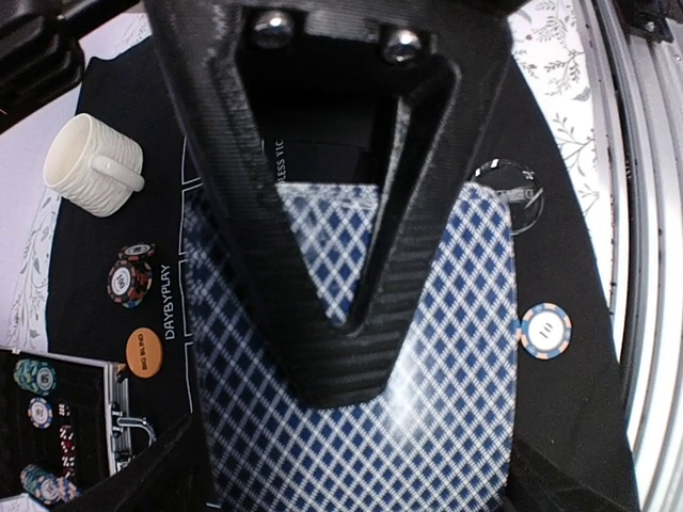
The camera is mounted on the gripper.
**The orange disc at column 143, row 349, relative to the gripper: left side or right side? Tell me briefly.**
Easy: left.

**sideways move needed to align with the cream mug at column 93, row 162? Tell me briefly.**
Just about 24.6 centimetres to the left.

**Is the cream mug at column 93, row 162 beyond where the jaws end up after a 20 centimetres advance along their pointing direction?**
yes

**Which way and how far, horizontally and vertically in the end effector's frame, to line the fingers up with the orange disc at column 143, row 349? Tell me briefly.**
Move 18.8 centimetres to the left and 12.9 centimetres down.

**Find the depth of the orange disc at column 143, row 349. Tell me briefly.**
Roughly 30.6 centimetres.

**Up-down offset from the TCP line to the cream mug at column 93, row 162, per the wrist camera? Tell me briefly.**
Move 3.9 centimetres up.

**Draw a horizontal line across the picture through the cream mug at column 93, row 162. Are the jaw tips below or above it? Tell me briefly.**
The jaw tips appear below the cream mug at column 93, row 162 in the picture.

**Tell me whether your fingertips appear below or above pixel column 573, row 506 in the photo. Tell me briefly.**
The fingertips appear above pixel column 573, row 506 in the photo.

